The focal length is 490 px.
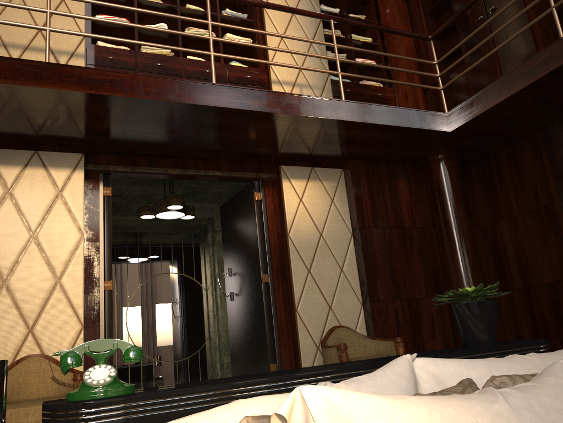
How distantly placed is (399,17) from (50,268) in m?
4.18

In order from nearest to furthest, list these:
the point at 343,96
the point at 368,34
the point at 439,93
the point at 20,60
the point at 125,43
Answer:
the point at 20,60 → the point at 343,96 → the point at 125,43 → the point at 439,93 → the point at 368,34

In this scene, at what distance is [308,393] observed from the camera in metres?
0.64

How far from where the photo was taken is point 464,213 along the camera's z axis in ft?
13.2

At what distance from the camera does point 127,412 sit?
104 cm

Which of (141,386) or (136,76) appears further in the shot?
(141,386)

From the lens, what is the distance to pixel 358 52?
514cm

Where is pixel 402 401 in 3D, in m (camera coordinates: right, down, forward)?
(0.15, 0.24, 0.62)

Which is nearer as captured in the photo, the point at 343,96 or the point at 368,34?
the point at 343,96

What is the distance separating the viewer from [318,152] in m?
3.98

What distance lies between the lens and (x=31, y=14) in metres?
3.52

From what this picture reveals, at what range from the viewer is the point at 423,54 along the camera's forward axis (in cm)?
502

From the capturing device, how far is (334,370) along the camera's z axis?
4.14 feet

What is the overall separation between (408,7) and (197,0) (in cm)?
227

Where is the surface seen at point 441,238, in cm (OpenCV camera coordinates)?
(133, 23, 406)

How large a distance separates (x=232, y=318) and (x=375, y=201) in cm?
162

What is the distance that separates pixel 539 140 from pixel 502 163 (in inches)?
15.4

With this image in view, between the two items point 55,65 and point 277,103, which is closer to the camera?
point 55,65

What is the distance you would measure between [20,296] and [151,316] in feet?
7.26

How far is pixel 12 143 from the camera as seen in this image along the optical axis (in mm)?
3250

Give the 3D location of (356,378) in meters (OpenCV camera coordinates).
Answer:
(0.17, 0.37, 1.08)

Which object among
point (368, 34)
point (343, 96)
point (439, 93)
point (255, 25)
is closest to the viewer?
point (343, 96)

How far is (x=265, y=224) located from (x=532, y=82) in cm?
215
